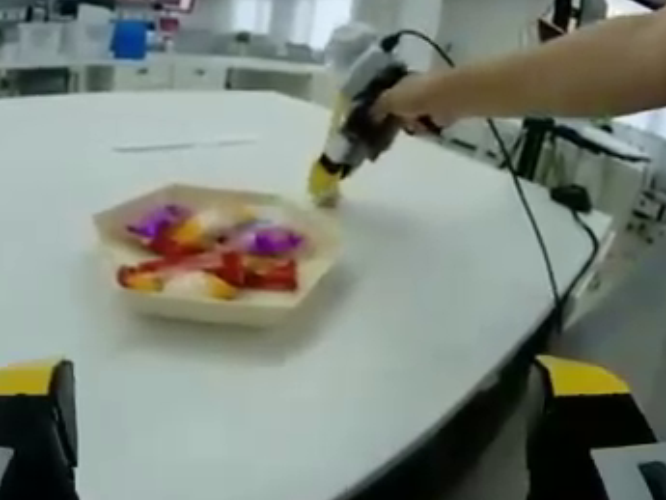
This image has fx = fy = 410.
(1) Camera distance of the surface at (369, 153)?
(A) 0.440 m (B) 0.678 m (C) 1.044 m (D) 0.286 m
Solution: A
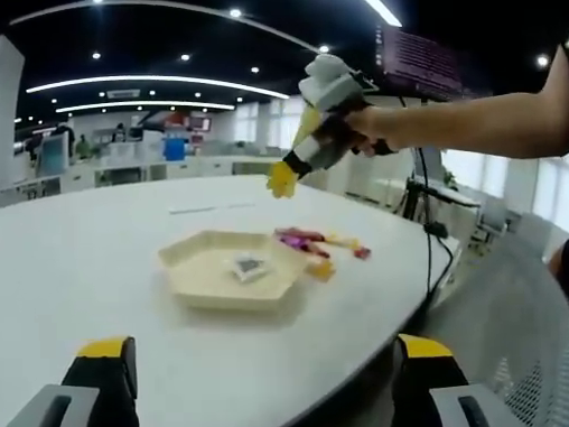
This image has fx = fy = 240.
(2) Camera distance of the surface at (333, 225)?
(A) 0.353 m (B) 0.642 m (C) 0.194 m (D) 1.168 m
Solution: B
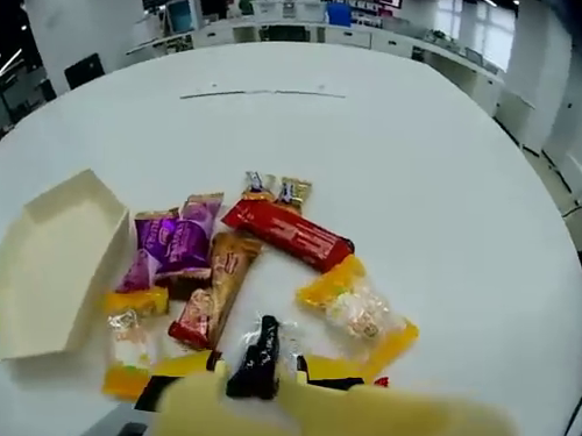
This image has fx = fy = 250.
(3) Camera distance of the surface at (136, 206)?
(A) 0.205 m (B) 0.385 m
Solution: A
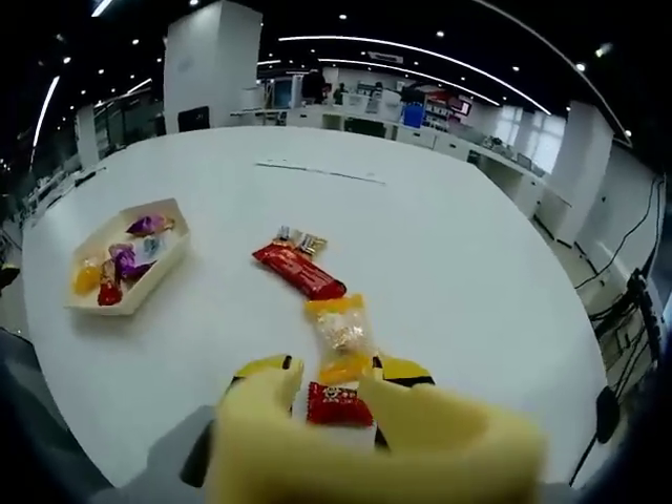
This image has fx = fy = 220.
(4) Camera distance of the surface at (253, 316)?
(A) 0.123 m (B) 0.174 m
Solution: B
